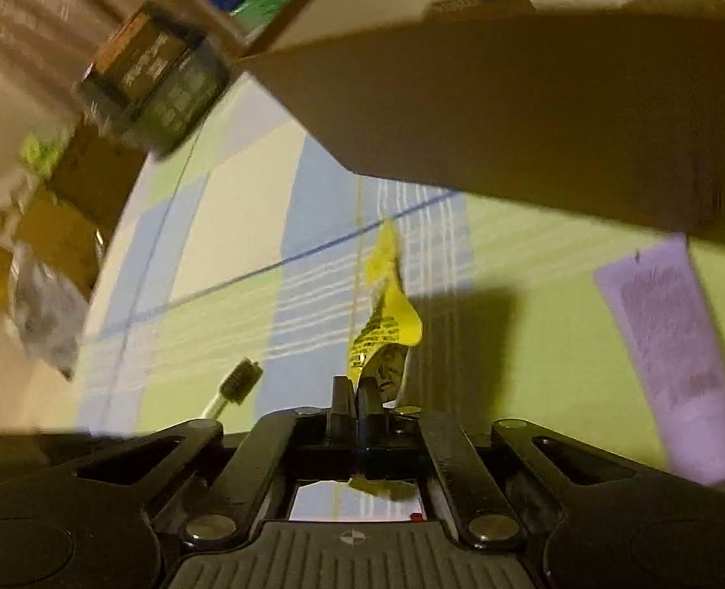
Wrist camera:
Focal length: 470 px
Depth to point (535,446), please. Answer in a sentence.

It's about 7.8 cm away.

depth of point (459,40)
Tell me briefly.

Roughly 14.8 cm.

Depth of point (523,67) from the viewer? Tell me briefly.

Close to 14.3 cm.

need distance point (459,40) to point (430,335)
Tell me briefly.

Looks like 14.6 cm.

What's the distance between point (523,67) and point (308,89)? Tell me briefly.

approx 14.0 cm

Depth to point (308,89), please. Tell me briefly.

Looks like 24.8 cm.

